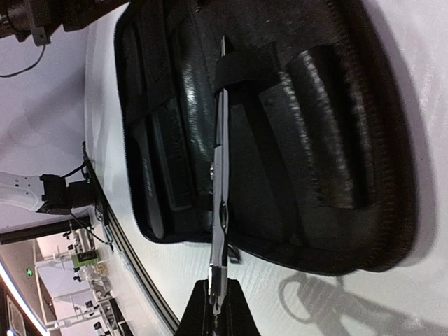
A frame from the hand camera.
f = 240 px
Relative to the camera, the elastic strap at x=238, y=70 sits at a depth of 10.1 cm.
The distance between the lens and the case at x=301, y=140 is 9.3 cm.
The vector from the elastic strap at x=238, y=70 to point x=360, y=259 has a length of 9.6 cm.
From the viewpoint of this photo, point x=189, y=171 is 15.8 cm away.
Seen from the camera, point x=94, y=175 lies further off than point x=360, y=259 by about 45.2 cm.
